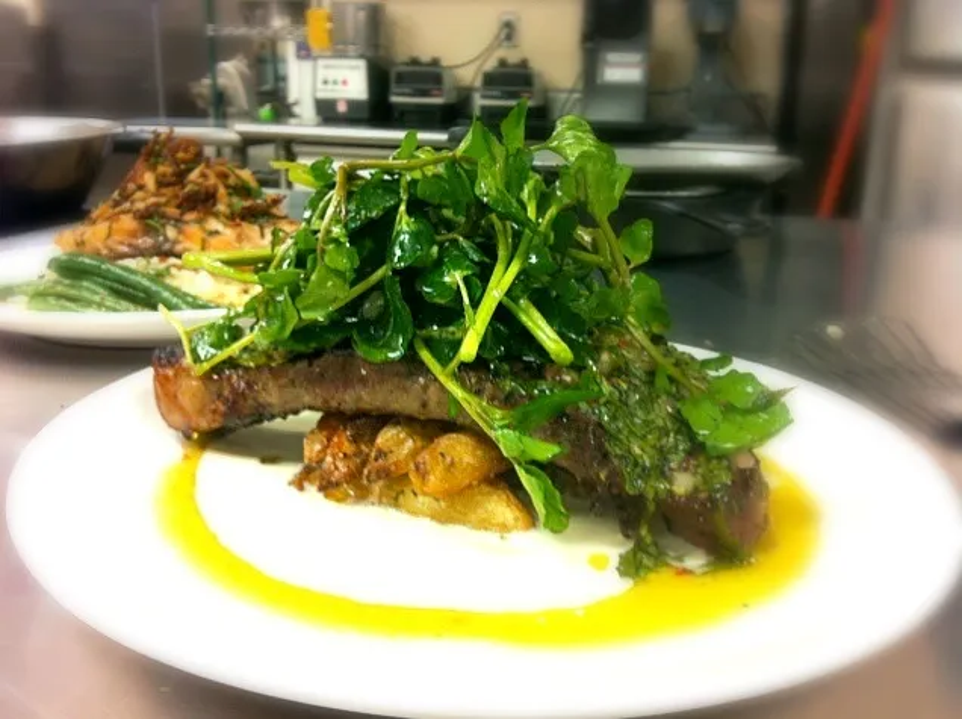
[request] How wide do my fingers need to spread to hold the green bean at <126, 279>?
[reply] About 0.7cm.
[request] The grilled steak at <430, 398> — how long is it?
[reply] Approximately 20.6cm.
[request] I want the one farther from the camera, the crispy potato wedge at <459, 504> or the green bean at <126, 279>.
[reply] The green bean is the more distant one.
